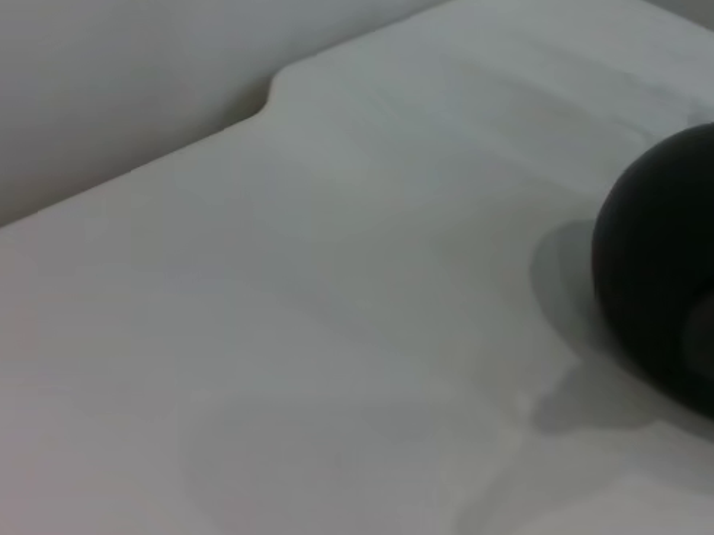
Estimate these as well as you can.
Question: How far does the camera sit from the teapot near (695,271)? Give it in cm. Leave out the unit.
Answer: 31.4

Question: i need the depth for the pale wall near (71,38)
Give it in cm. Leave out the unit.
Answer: 34.3

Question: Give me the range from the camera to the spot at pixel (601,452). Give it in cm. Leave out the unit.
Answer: 32.5

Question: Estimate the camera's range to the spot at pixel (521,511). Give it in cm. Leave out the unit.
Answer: 29.6

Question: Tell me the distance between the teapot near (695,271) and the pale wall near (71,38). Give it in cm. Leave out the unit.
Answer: 24.8

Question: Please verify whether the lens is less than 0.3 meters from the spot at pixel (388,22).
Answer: nope

